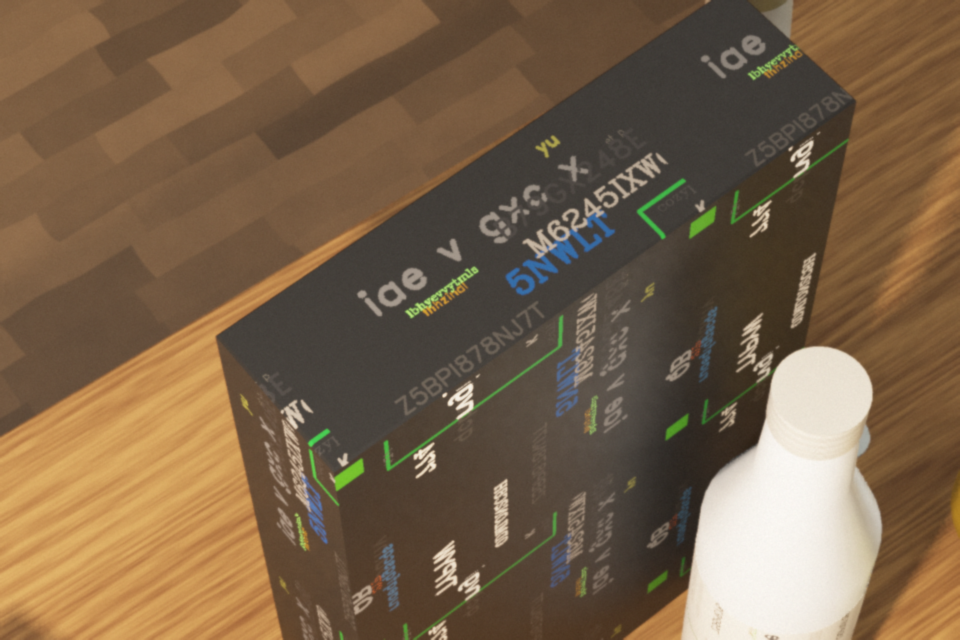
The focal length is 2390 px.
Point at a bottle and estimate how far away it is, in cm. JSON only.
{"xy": [790, 515], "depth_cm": 75.3}
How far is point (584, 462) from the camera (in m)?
0.754
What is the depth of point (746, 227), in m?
0.703
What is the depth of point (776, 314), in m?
0.774
